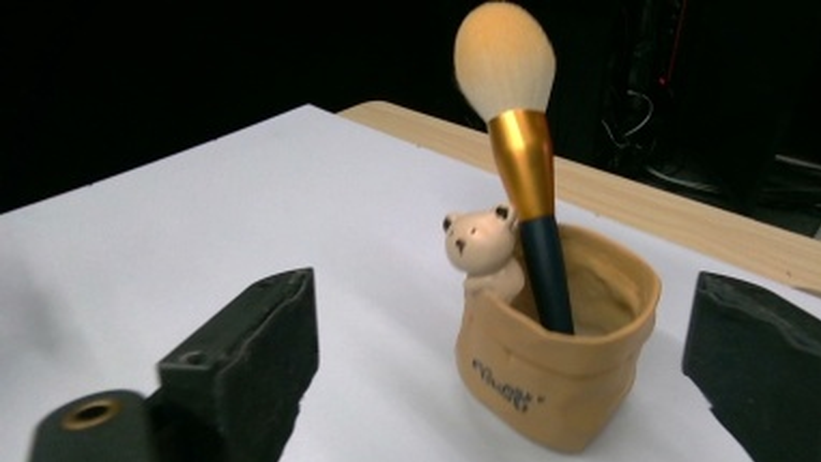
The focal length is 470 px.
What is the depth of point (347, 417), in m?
0.232
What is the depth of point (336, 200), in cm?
39.5
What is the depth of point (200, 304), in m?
0.306
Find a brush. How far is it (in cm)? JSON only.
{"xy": [503, 52], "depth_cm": 20.1}
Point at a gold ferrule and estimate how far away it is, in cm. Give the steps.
Location: (516, 130)
Edge pixels: (513, 109), (540, 216)
Span in the image = sqrt((540 - 513)^2 + (216 - 109)^2) = 110 px
Actual span ≈ 4.7 cm
Depth = focal length * actual span / span in the image = 470 * 4.7 / 110 = 20.1 cm
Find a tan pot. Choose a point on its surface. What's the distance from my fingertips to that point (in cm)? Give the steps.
Where the fingertips would meet: pixel (492, 284), depth ≈ 11.2 cm
Tan pot: pixel (551, 379), depth ≈ 17.8 cm
Ahead = object depth - fingertip depth = 17.8 - 11.2 = 6.6 cm
Right of the fingertips ≈ 2.8 cm
Down from the fingertips ≈ 4.0 cm
Total distance = sqrt(ahead^2 + right^2 + down^2) = sqrt(6.6^2 + 2.8^2 + 4.0^2) = 8.2 cm
